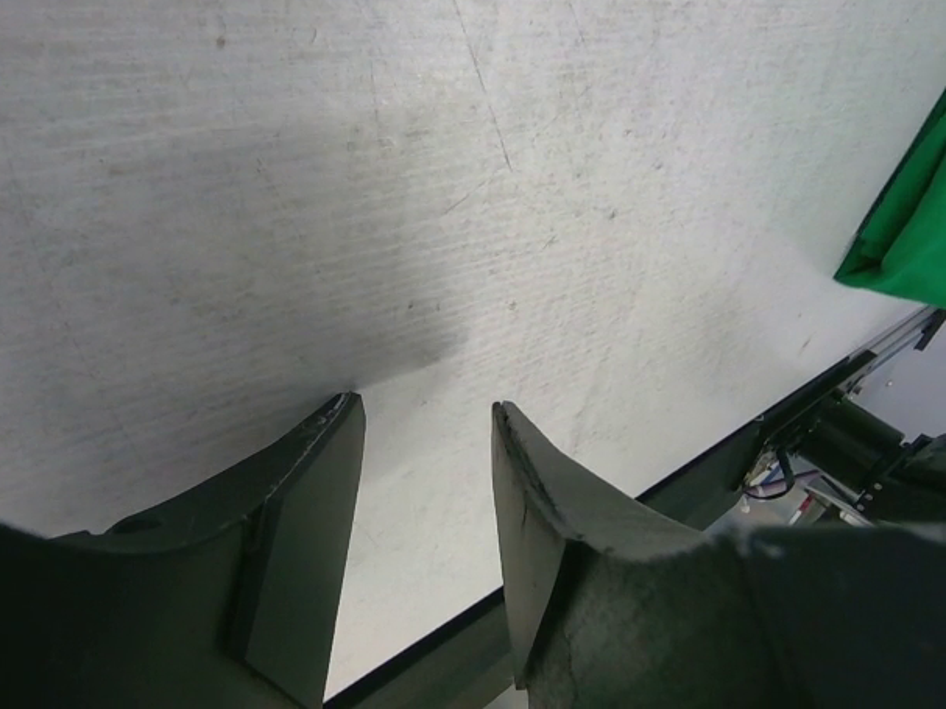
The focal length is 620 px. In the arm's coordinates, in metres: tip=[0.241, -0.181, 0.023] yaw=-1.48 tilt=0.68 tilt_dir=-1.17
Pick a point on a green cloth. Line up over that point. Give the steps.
Green cloth: at (895, 257)
Going straight down, the gripper lands at: (393, 381)
Offset right in the image ≈ 0.306 m
Offset up in the image ≈ -0.066 m (measured in the arm's xy plane; from this camera angle, the point appears above the landing spot)
Image right, in the arm's axes = (cos(yaw), sin(yaw)) = (cos(-1.48), sin(-1.48)) = (0.091, -0.996)
Image up, in the arm's axes = (-sin(yaw), cos(yaw)) = (0.996, 0.091)
Move = offset right · image right + offset up · image up = 0.306 · (0.091, -0.996) + (-0.066) · (0.996, 0.091) = (-0.038, -0.311) m
Target = tip + move = (0.241, -0.181) + (-0.038, -0.311) = (0.203, -0.492) m
Distance to move = √((-0.038)² + (-0.311)²) = 0.313 m
Lined up before the move (within 0.02 m)? 0.313 ≥ 0.02, so no
